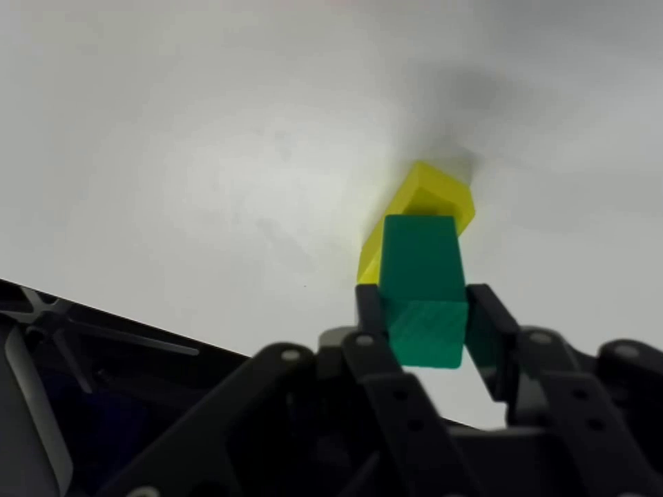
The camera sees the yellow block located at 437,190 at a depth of 22.0 centimetres.
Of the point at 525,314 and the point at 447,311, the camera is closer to the point at 447,311.
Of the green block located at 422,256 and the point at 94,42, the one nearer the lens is the green block located at 422,256.
